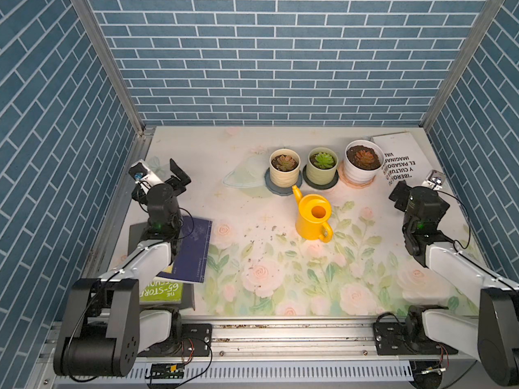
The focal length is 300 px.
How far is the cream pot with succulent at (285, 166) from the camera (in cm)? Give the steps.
Real span ~ 13.9 cm
Endpoints: (285, 146), (285, 187)
Apparent span = 187 - 146 = 41 px
Depth = focal length * real span / apparent span = 300 * 13.9 / 41 = 101.7 cm
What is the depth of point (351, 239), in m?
0.927
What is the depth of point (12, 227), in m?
0.648
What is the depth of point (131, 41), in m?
0.982
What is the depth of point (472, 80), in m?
0.997
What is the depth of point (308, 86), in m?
1.114
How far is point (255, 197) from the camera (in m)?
1.024
